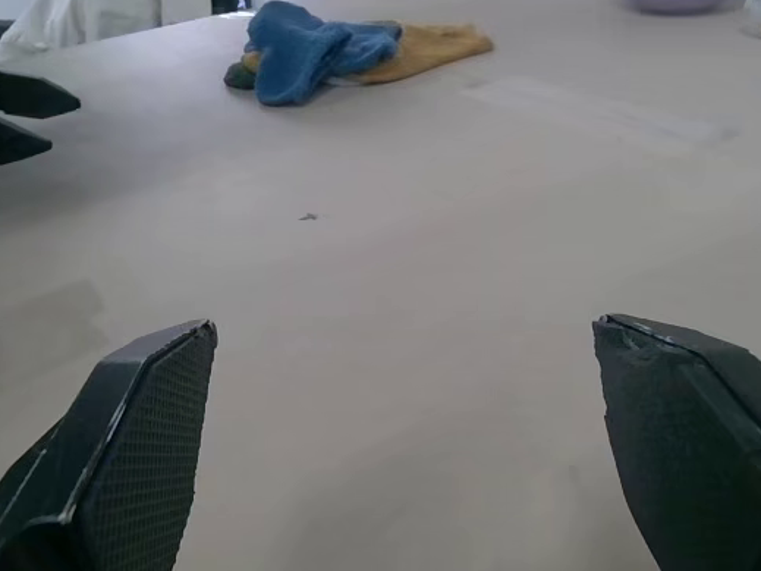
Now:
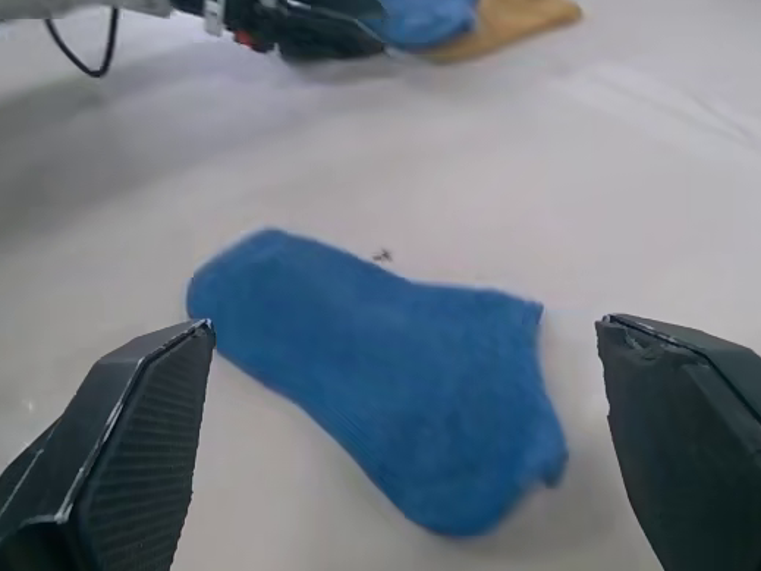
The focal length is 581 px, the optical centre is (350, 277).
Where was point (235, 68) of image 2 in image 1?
[185, 100]
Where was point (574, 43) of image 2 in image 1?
[486, 66]
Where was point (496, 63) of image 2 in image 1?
[418, 83]
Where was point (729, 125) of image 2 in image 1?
[615, 112]
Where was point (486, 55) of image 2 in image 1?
[409, 78]
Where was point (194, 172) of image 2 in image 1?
[141, 174]
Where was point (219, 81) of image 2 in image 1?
[169, 110]
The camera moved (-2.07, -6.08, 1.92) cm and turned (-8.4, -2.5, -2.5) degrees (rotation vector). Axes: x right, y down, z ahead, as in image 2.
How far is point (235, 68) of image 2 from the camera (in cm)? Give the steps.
Same point in image 1: (185, 100)
Lens distortion: small
Corrected for the turn = (185, 100) rotated by (8.4, 2.5, 2.5) degrees = (213, -2)
Disparity in y = -2 - 68 = -70 px
Pixels from centre = -2 - 277 = -279 px
Depth = (focal length * move down - pixels from centre * move ahead) / disparity = (581 * (-6.08) - (-279) * 1.92) / (-70) = (-3532.48 - (-535.68)) / (-70) = -2996.8 / (-70) = 42.8 cm
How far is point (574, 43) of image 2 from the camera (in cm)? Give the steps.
Same point in image 1: (486, 66)
Lens distortion: small
Corrected for the turn = (486, 66) rotated by (8.4, 2.5, 2.5) degrees = (535, -33)
Disparity in y = -33 - 43 = -76 px
Pixels from centre = -33 - 277 = -310 px
Depth = (focal length * move down - pixels from centre * move ahead) / disparity = (581 * (-6.08) - (-310) * 1.92) / (-76) = (-3532.48 - (-595.2)) / (-76) = -2937.28 / (-76) = 38.6 cm
